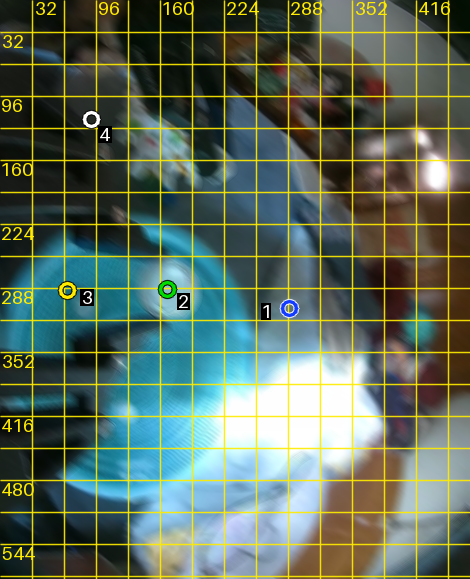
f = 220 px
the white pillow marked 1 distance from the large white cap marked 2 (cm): 56.6
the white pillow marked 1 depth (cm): 62.9
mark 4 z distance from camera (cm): 27.4
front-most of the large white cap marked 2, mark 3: large white cap marked 2
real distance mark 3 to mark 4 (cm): 31.9
